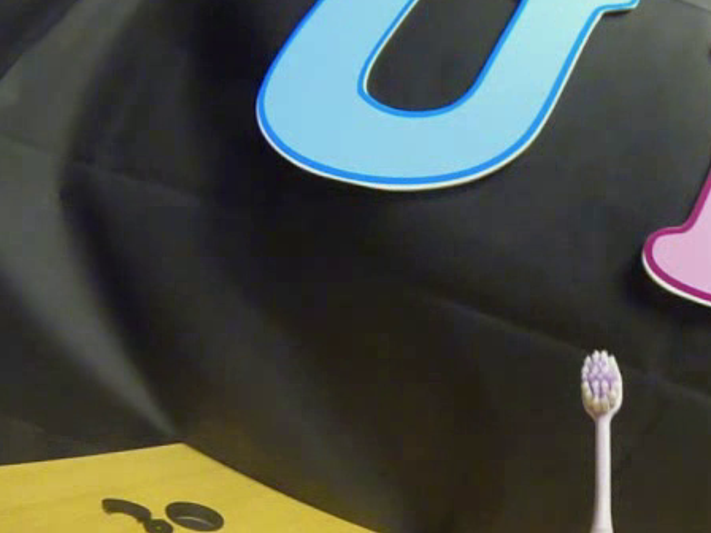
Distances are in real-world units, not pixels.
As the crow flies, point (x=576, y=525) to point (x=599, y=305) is 212 millimeters.
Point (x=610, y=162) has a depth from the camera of 354 millimeters.
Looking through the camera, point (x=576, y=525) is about 336 millimeters away.
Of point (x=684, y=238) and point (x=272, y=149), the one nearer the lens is point (x=684, y=238).
